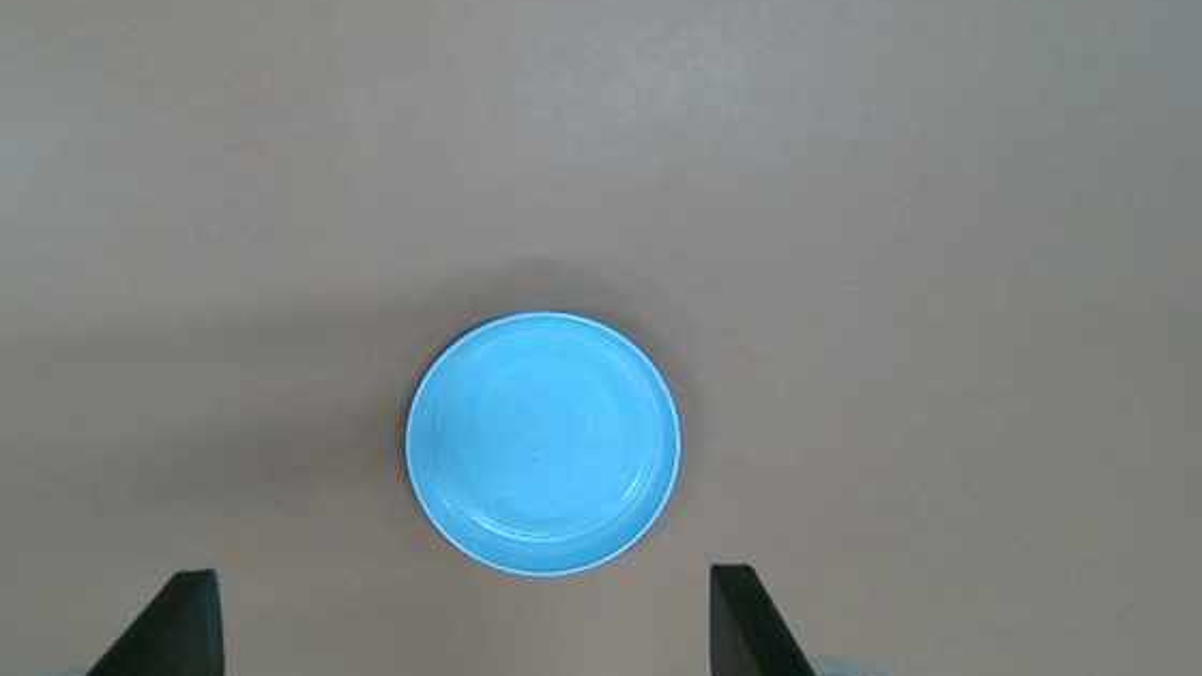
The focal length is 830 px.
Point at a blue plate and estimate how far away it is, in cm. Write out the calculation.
Location: (544, 445)
Edges: (447, 348), (638, 539)
Apparent size = √((638 - 447)² + (539 - 348)²) = 270 px
True size ≈ 19.8 cm
Distance from the camera = focal length · true size / apparent size = 830 · 19.8 / 270 = 60.9 cm
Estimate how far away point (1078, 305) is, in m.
0.606
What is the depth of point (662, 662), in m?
0.644
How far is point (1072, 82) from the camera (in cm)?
58.4
